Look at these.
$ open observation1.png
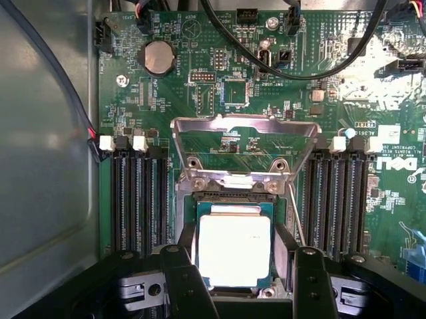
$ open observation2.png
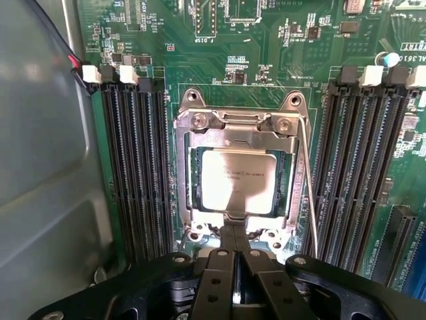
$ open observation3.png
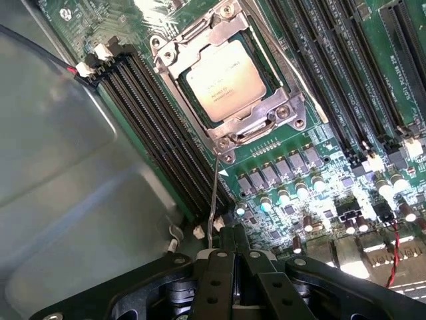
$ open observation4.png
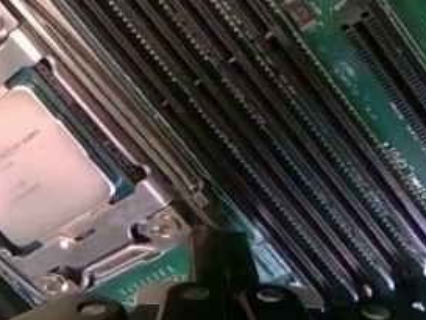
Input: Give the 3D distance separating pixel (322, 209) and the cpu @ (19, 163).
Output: About 3.2 inches
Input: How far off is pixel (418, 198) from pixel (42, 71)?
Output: About 3.9 inches
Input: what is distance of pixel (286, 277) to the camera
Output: About 7.0 inches
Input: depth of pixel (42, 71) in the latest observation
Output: About 5.9 inches
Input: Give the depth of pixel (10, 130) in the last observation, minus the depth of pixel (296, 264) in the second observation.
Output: 2.2 inches
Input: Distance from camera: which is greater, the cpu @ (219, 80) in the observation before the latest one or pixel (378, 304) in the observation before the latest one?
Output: The cpu @ (219, 80) in the observation before the latest one
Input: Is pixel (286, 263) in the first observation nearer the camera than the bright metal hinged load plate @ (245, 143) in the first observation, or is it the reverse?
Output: Pixel (286, 263) in the first observation
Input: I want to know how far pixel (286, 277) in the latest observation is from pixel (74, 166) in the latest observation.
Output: About 2.6 inches
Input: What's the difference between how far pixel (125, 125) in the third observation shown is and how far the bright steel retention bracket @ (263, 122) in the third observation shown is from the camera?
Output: About 1.4 inches
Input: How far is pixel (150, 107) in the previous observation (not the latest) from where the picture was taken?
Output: About 7.7 inches
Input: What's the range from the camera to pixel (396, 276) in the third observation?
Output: About 6.8 inches
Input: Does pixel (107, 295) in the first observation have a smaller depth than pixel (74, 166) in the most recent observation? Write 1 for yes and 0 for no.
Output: 1
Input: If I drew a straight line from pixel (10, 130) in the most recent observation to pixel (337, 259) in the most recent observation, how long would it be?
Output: About 3.6 inches
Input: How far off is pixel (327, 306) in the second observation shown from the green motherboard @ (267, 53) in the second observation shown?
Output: About 4.6 inches
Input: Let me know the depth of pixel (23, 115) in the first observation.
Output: About 4.5 inches
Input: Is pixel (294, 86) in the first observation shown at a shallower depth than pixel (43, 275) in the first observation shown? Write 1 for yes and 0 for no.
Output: 0
